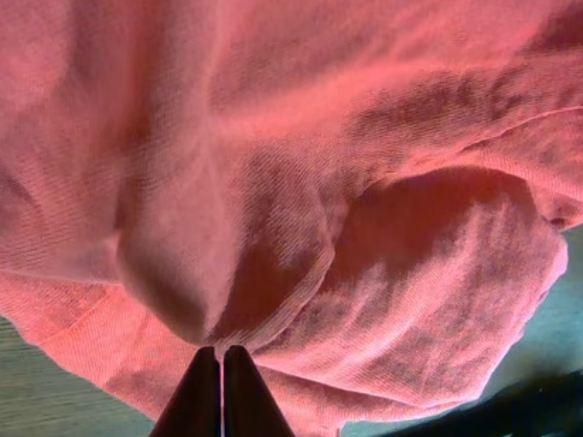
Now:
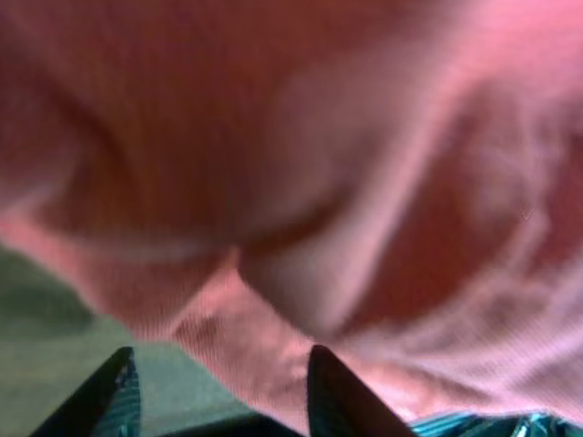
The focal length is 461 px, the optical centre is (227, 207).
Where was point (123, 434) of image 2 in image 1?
on the gripper
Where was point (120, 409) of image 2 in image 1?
on the gripper
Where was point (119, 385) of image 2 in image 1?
on the gripper
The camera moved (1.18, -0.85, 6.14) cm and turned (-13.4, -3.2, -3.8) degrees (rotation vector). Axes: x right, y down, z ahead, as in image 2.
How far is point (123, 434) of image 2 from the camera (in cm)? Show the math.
Match in image 1: it moves with the camera, so can't triangulate
Depth ≈ 8.2 cm
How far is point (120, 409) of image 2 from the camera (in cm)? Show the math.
Match in image 1: it moves with the camera, so can't triangulate
Depth ≈ 7.8 cm
